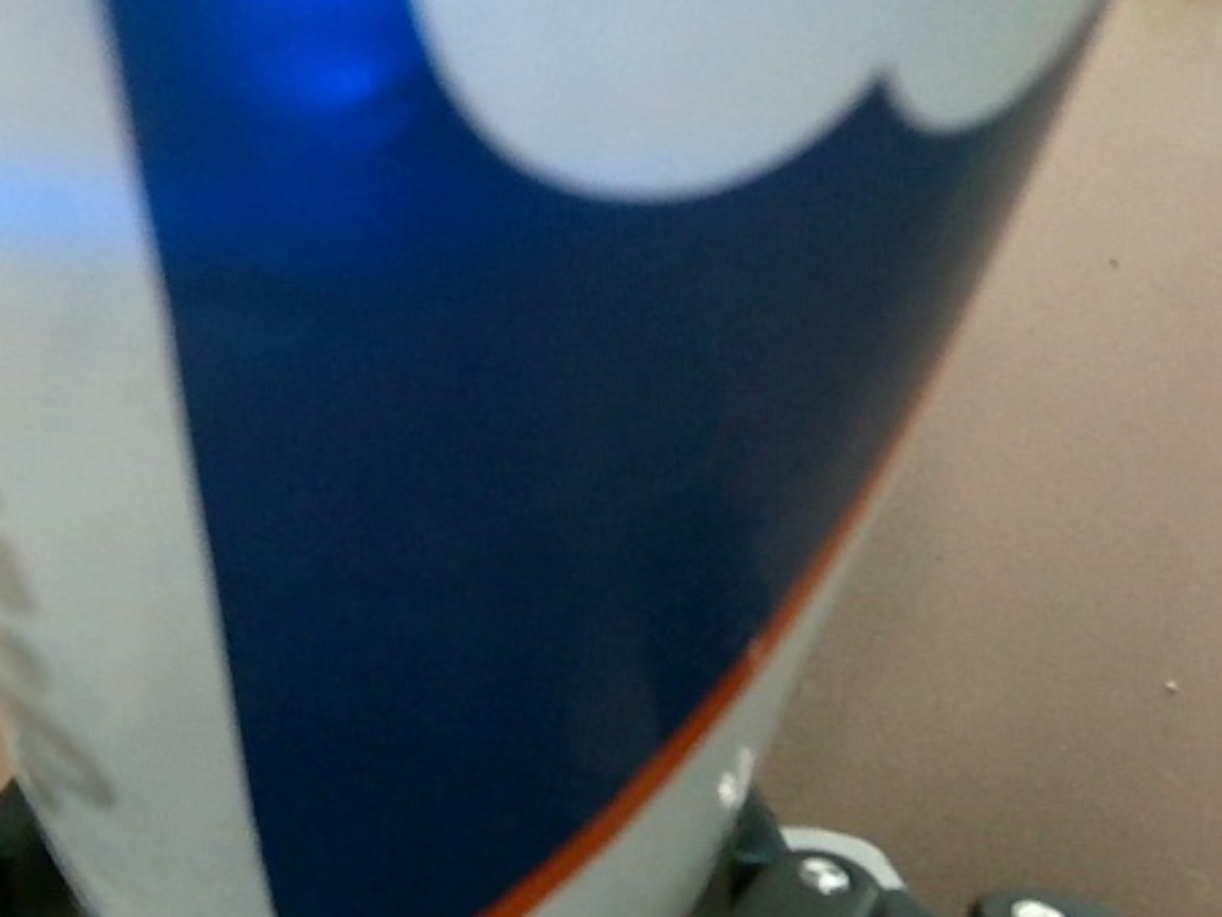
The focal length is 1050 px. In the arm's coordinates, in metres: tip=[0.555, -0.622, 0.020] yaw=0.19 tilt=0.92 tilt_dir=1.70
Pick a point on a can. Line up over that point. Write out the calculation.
Can: at (487, 325)
Spot straight below the gripper: (396, 848)
Offset right in the picture ≈ 0.005 m
Offset up in the picture ≈ -0.022 m (measured in the arm's xy plane; from this camera angle, the point appears above the landing spot)
Picture right, in the arm's axes = (cos(yaw), sin(yaw)) = (cos(0.19), sin(0.19)) = (0.982, 0.189)
Picture up, in the arm's axes = (-sin(yaw), cos(yaw)) = (-0.189, 0.982)
Move = offset right × picture right + offset up × picture up = 0.005 × (0.982, 0.189) + (-0.022) × (-0.189, 0.982) = (0.009, -0.021) m
Goal = tip + move = (0.555, -0.622) + (0.009, -0.021) = (0.564, -0.643) m
Length of the move = √(0.009² + (-0.021)²) = 0.023 m
Lined up before the move (within 0.02 m)? 0.023 ≥ 0.02, so no
